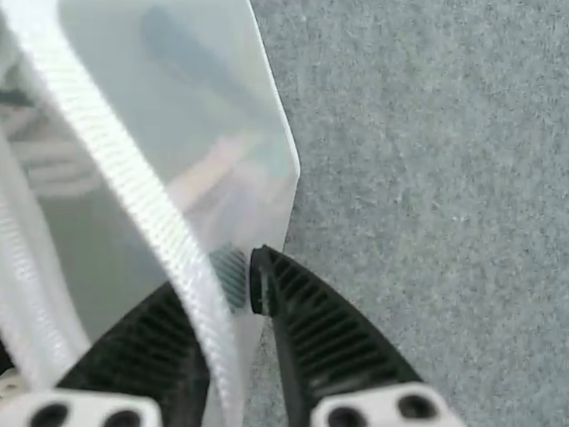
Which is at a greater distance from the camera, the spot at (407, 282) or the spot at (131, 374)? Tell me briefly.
The more distant is the spot at (407, 282).

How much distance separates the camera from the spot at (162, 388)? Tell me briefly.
Somewhere near 86 millimetres.

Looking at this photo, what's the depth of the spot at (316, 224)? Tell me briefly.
The camera is 304 millimetres from the spot at (316, 224).

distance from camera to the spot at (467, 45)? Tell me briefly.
Maybe 323 millimetres.

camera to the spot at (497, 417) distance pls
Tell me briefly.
That's 355 millimetres.

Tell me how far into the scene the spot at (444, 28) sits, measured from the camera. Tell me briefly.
Depth: 317 millimetres.

